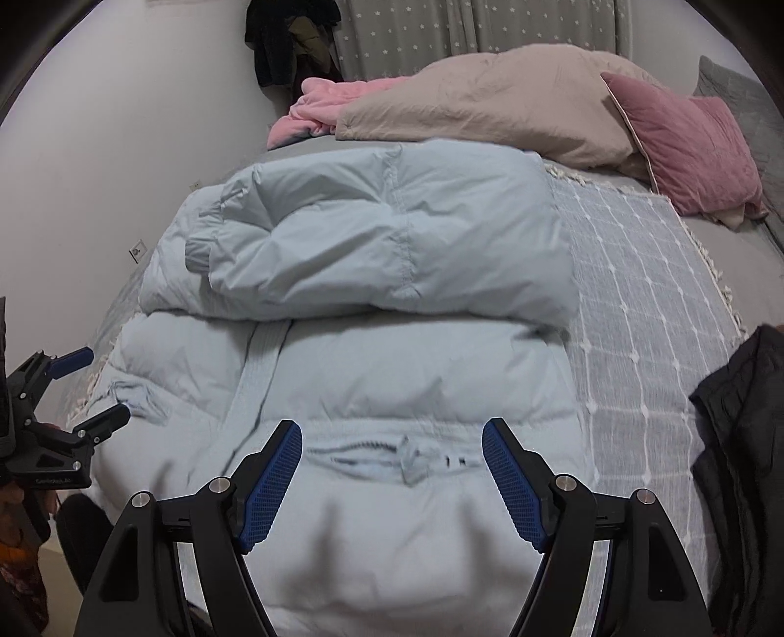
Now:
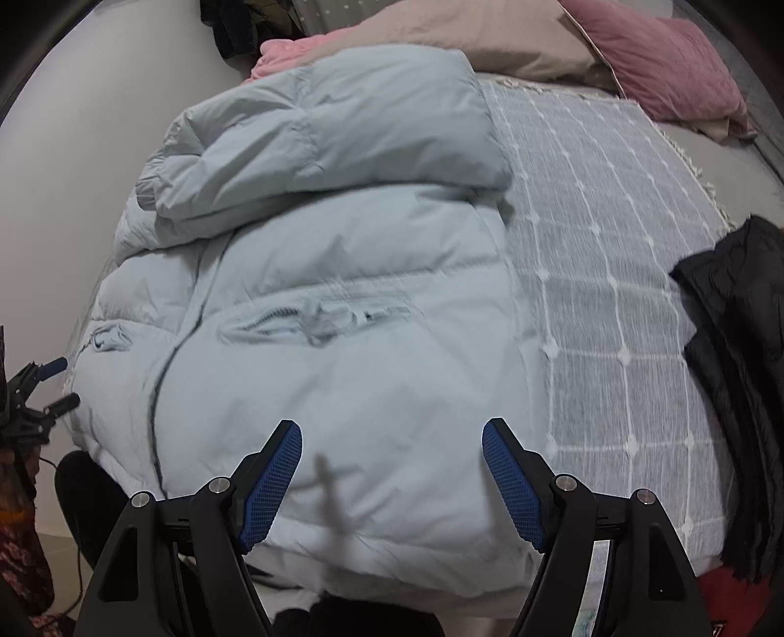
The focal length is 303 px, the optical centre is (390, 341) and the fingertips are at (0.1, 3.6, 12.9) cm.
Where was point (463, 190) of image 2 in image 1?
[539, 326]
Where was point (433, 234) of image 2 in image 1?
[525, 388]
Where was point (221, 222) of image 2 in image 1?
[284, 312]
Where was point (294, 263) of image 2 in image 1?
[387, 396]
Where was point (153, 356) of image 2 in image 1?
[195, 444]
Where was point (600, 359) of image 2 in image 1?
[628, 481]
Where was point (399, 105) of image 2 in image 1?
[503, 236]
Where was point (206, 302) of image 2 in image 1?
[265, 400]
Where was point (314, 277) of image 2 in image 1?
[406, 413]
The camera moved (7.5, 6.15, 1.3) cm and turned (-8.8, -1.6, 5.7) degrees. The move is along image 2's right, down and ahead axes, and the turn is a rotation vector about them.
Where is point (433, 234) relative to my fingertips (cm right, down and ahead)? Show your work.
Same point in image 1: (525, 388)
Lens distortion: too large to triangulate
Estimated depth ~ 18.4 cm
Right of the camera ~ 2.7 cm
Down from the camera ~ -6.8 cm
Offset = (right, down, depth) - fingertips = (2.7, -6.8, 18.4) - (0.1, 3.6, 12.9) = (2.6, -10.4, 5.5) cm
Would the fingertips close on that exact spot? no
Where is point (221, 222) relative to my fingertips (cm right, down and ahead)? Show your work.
Same point in image 1: (284, 312)
Lens distortion: too large to triangulate
Estimated depth ~ 24.4 cm
Right of the camera ~ -16.4 cm
Down from the camera ~ -11.6 cm
Offset = (right, down, depth) - fingertips = (-16.4, -11.6, 24.4) - (0.1, 3.6, 12.9) = (-16.5, -15.2, 11.5) cm
Would the fingertips close on that exact spot? no
